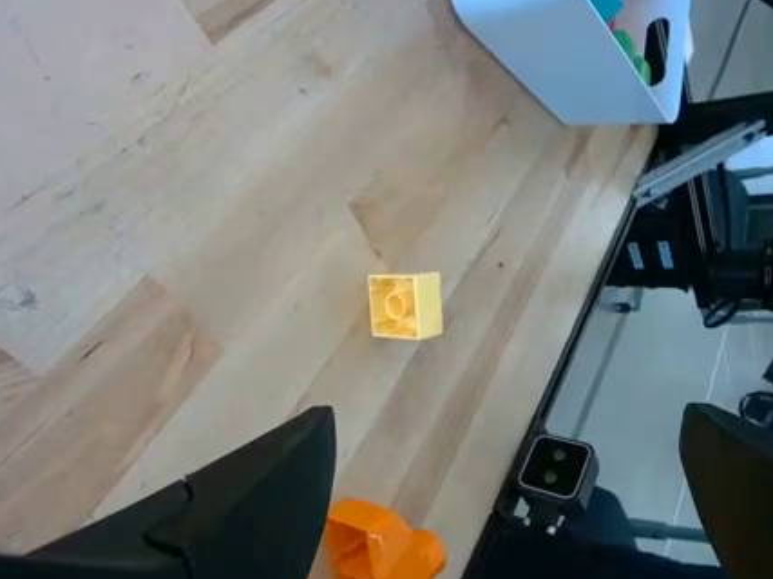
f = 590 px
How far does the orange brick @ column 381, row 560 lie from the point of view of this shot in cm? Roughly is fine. 27
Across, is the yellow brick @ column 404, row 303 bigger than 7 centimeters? no
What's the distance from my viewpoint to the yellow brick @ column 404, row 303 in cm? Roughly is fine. 29
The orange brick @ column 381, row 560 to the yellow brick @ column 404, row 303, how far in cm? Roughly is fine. 12
